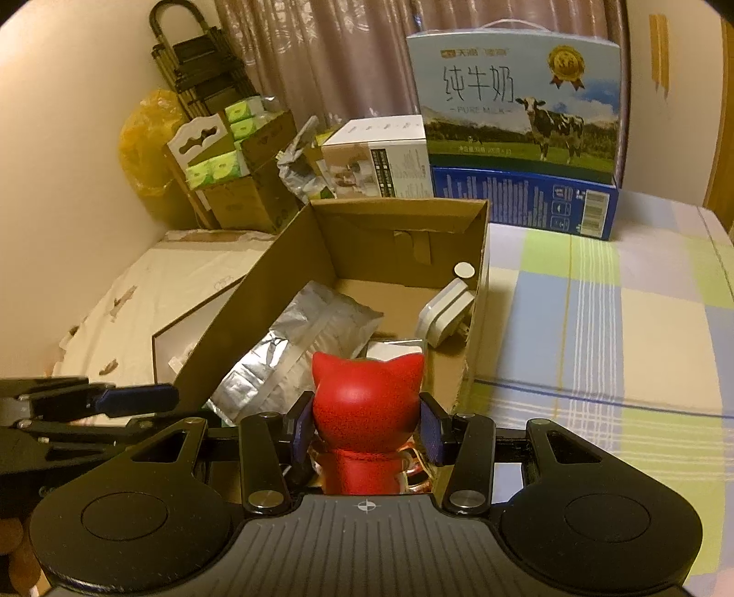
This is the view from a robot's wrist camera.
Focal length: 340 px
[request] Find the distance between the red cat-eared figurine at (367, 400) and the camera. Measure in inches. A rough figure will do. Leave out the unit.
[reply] 5
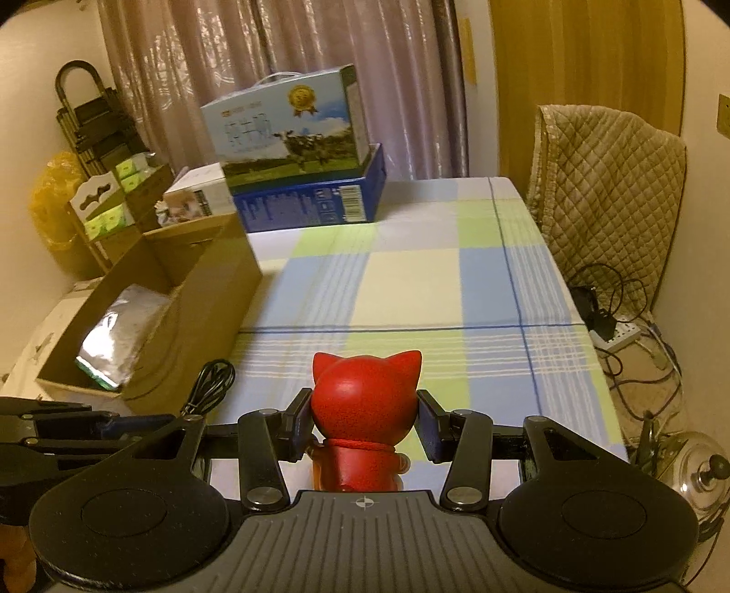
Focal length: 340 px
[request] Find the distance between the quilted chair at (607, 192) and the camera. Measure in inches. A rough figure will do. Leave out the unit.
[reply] 23
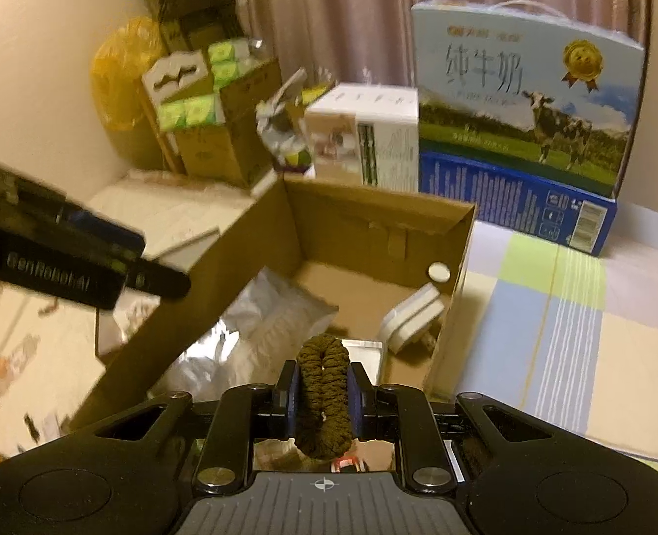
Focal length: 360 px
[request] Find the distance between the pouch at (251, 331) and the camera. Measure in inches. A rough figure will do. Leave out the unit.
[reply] 11
